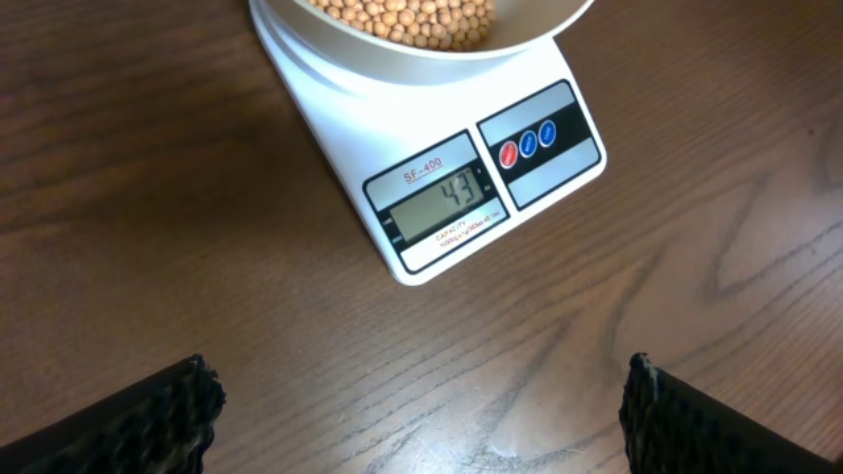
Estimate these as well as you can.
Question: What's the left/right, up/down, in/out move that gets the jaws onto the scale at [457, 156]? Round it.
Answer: 2 centimeters to the right, 1 centimeter up and 16 centimeters forward

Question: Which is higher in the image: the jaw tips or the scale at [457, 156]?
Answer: The scale at [457, 156]

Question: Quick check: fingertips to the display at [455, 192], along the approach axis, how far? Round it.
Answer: 15 centimeters

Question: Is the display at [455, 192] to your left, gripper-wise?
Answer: No

